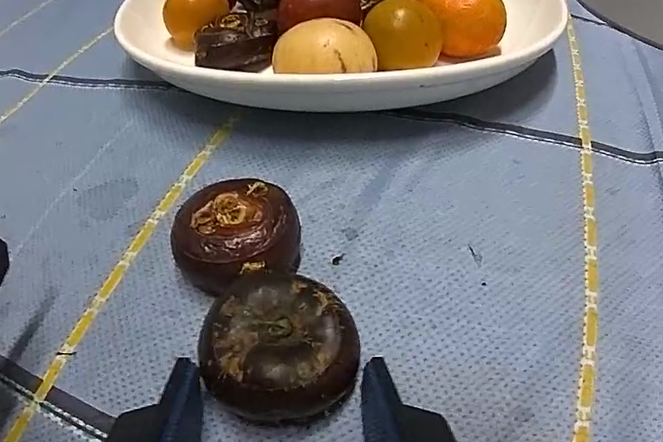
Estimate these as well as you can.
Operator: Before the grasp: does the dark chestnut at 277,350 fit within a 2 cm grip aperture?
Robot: no
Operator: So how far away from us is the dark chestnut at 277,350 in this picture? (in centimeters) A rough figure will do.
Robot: 11 cm
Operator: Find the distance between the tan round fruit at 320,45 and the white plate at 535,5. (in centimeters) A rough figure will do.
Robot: 15 cm
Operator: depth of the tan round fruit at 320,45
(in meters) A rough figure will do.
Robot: 0.18 m
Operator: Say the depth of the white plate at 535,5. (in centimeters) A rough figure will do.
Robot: 22 cm
